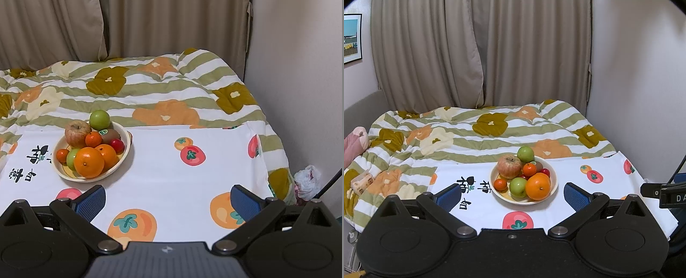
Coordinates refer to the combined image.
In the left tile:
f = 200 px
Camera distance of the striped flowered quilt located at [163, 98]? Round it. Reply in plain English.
Close to 0.94 m.
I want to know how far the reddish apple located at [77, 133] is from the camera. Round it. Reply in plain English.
The depth is 0.44 m.
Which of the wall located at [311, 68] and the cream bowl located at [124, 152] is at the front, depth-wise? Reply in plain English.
The cream bowl is closer.
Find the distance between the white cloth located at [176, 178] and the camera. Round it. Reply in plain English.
Depth: 0.42 m.
